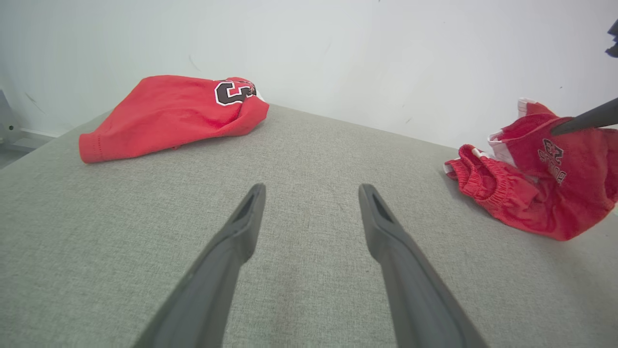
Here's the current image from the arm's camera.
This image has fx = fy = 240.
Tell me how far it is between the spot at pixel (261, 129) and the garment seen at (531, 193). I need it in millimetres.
They're about 357 mm apart.
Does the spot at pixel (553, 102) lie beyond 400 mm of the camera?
yes
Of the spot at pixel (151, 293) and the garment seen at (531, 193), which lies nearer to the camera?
The spot at pixel (151, 293) is in front.
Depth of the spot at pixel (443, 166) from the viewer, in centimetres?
Around 36.9 cm.
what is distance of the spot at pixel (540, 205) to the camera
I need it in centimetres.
Roughly 28.6 cm from the viewpoint.
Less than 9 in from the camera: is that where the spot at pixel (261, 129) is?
no
